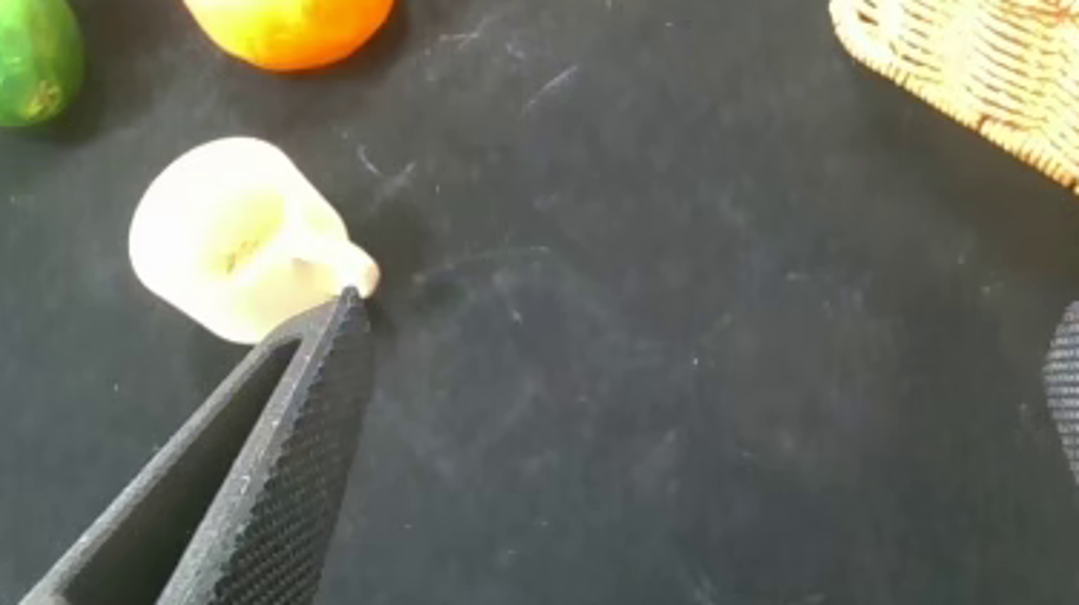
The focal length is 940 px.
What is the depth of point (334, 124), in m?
0.327
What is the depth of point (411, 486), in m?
0.272
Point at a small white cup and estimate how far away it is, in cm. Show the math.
Pixel: (242, 245)
Opposite edges: (181, 311), (314, 189)
Apparent size = sqrt((314 - 181)**2 + (311 - 189)**2) = 180 px
Actual size ~ 5.3 cm
Distance from the camera = focal length * actual size / apparent size = 940 * 5.3 / 180 = 27.7 cm
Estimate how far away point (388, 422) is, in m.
0.281
